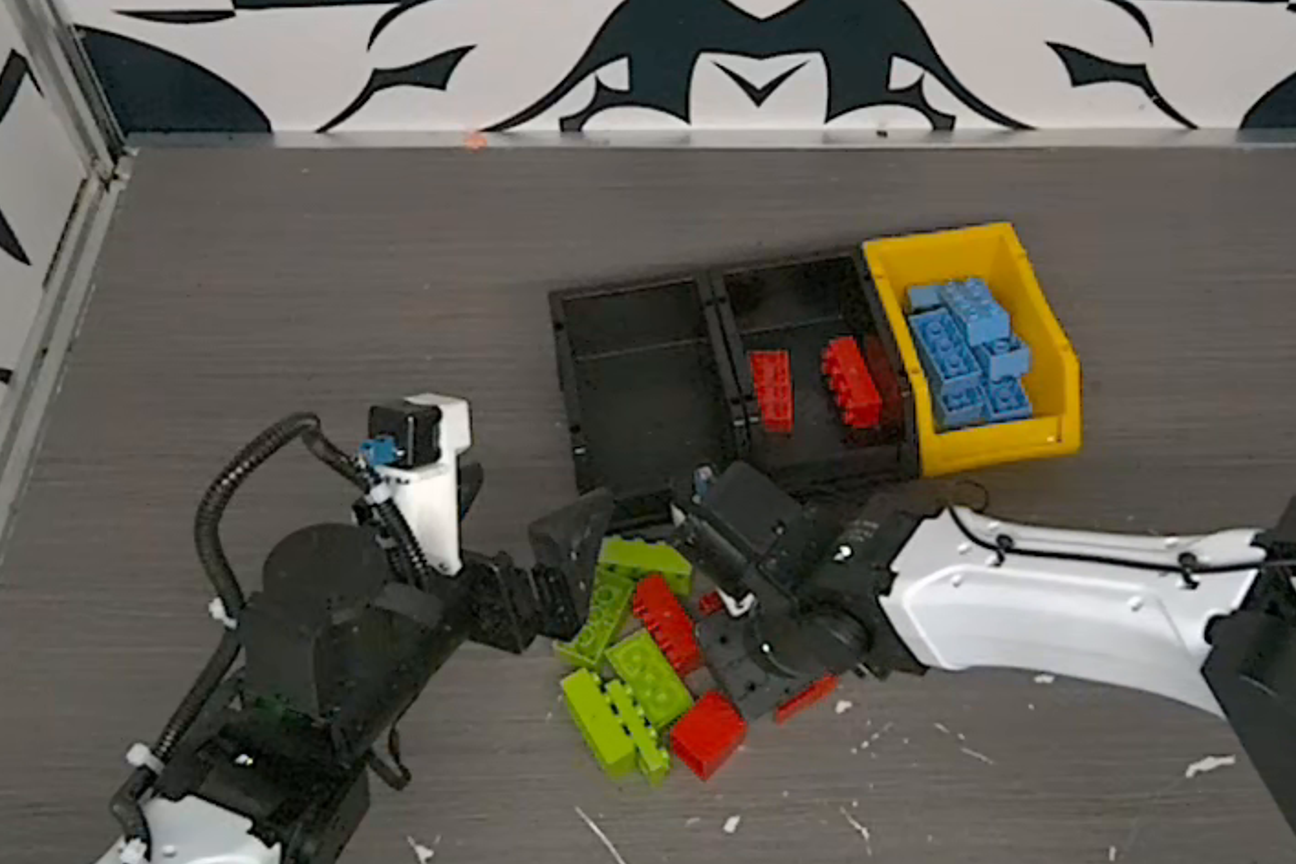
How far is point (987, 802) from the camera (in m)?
0.88
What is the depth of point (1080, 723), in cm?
90.7
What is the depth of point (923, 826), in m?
0.87
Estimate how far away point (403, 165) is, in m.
1.23
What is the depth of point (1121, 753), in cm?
89.2
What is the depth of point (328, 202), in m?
1.26
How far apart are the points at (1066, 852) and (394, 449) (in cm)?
48.8
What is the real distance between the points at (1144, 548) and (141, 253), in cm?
92.7
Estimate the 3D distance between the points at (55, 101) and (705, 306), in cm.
61.4
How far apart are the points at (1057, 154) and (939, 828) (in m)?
0.61
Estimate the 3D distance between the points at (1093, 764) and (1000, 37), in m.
0.62
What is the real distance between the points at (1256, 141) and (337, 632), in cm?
98.0
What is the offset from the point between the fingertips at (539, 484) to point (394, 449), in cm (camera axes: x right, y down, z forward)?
-6.0, -3.5, -12.1
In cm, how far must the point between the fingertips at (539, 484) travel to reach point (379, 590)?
20.1
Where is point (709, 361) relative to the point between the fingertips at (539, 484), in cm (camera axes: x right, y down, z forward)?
10.4, -6.5, 16.9
